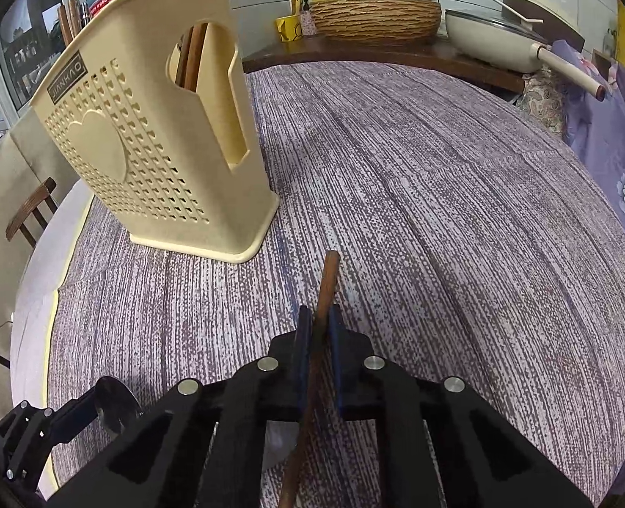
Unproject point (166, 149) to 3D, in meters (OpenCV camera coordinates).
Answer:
(-0.061, -0.043, 0.090)

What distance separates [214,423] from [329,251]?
11.3cm

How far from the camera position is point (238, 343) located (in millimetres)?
129

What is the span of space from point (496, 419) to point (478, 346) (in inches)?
2.72

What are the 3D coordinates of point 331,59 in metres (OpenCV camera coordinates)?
(0.045, -0.473, 0.505)

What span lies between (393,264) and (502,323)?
73mm

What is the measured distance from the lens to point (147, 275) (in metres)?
0.165

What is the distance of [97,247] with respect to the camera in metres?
0.196

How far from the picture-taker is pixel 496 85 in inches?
15.37

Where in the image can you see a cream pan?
(496, 37)

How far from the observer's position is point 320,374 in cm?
11.5

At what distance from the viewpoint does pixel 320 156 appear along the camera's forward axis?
0.691ft

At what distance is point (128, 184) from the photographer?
0.119 meters

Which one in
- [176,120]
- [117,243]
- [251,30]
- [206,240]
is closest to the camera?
[176,120]

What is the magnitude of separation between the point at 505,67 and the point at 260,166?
2.099ft

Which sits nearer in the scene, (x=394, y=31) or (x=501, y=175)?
(x=501, y=175)

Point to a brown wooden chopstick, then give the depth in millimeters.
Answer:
(324, 286), 139 millimeters

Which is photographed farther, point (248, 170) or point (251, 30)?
point (251, 30)

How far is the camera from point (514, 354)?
9.9cm

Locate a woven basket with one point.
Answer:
[375, 15]
